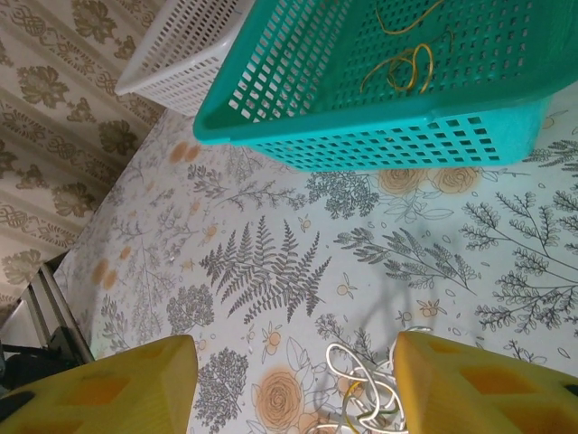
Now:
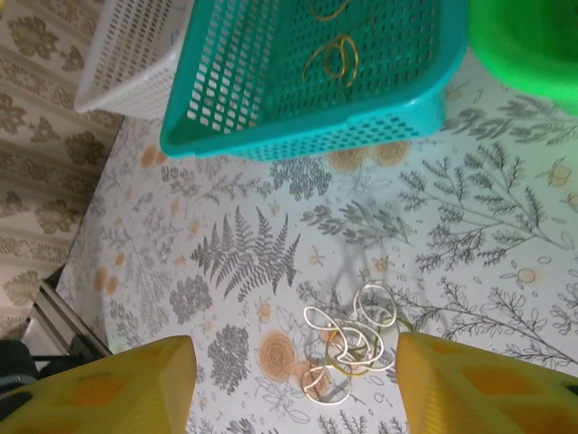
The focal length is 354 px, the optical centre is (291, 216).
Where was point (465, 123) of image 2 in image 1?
[558, 156]
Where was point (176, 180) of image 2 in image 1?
[202, 179]
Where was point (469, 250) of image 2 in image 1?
[553, 310]
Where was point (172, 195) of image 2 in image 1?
[194, 194]
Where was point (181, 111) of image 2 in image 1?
[224, 98]
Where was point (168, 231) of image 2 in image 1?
[182, 231]
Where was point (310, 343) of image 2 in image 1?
[322, 390]
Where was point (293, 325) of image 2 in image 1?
[304, 365]
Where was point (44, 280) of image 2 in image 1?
[45, 263]
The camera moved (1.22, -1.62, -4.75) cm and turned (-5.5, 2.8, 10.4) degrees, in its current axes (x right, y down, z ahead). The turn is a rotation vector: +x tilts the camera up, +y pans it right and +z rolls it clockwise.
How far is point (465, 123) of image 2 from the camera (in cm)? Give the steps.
Same point in image 1: (558, 156)
Lens distortion: small
Corrected for the turn = (558, 156) rotated by (5.5, -2.8, -10.4) degrees = (521, 77)
Shift in x = 521 - 465 = 56 px
Pixels from centre = 521 - 291 = 230 px
Depth = (focal length * move right - pixels from centre * move ahead) / shift = (354 * 1.22 - 230 * (-4.75)) / 56 = (431.88 - (-1092.5)) / 56 = 1524.38 / 56 = 27.2 cm
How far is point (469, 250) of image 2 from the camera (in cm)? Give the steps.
Same point in image 1: (553, 310)
Lens distortion: small
Corrected for the turn = (553, 310) rotated by (5.5, -2.8, -10.4) degrees = (533, 227)
Shift in x = 533 - 469 = 64 px
Pixels from centre = 533 - 291 = 242 px
Depth = (focal length * move right - pixels from centre * move ahead) / shift = (354 * 1.22 - 242 * (-4.75)) / 64 = (431.88 - (-1149.5)) / 64 = 1581.38 / 64 = 24.7 cm
